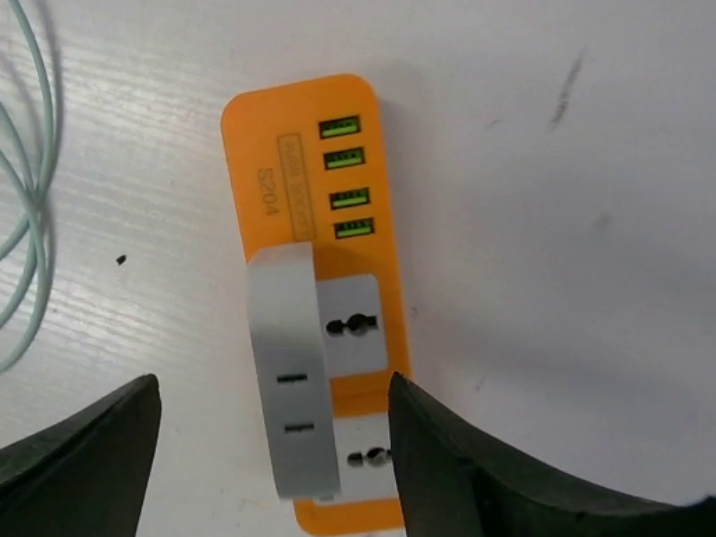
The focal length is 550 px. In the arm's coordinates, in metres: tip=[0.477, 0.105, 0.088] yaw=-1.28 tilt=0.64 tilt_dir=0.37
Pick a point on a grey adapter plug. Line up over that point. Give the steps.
Grey adapter plug: at (314, 367)
Spot straight below the gripper: (271, 389)
Offset right in the image: about 0.012 m
Offset up in the image: about 0.013 m
Image right, in the arm's axes = (cos(yaw), sin(yaw)) = (cos(-1.28), sin(-1.28)) = (0.287, -0.958)
Image up, in the arm's axes = (-sin(yaw), cos(yaw)) = (0.958, 0.287)
Move = offset right * image right + offset up * image up = 0.012 * (0.287, -0.958) + 0.013 * (0.958, 0.287) = (0.016, -0.008) m
Goal = tip + move = (0.477, 0.105) + (0.016, -0.008) = (0.493, 0.097) m
Distance to move = sqrt(0.016^2 + (-0.008)^2) = 0.018 m
Lined up before moving (within 0.02 m)? 0.018 < 0.02, so yes
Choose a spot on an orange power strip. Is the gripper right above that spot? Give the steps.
Orange power strip: at (314, 173)
Spot straight below the gripper: (271, 389)
Offset right in the image: about 0.010 m
Offset up in the image: about 0.059 m
Image right, in the arm's axes = (cos(yaw), sin(yaw)) = (cos(-1.28), sin(-1.28)) = (0.287, -0.958)
Image up, in the arm's axes = (-sin(yaw), cos(yaw)) = (0.958, 0.287)
Move = offset right * image right + offset up * image up = 0.010 * (0.287, -0.958) + 0.059 * (0.958, 0.287) = (0.059, 0.007) m
Goal = tip + move = (0.477, 0.105) + (0.059, 0.007) = (0.536, 0.112) m
Distance to move = sqrt(0.059^2 + 0.007^2) = 0.059 m
Lined up (within 0.02 m)? 0.059 >= 0.02, so no
